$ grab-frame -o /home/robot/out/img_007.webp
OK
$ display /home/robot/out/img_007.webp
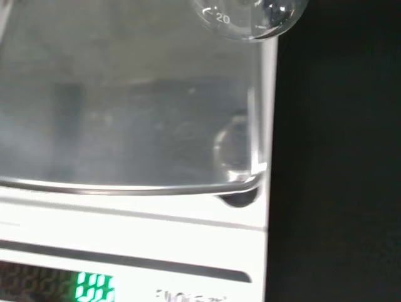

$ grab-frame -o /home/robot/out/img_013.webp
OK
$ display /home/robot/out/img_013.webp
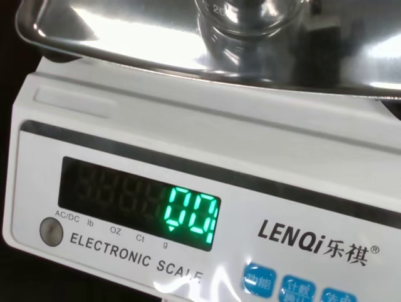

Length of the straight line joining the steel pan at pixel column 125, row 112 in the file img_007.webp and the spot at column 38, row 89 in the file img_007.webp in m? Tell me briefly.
They're about 0.06m apart.
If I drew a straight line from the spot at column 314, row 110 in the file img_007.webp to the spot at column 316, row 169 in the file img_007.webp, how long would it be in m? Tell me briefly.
The distance is about 0.05m.
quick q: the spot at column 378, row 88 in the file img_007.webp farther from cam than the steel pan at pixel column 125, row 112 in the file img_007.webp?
Yes
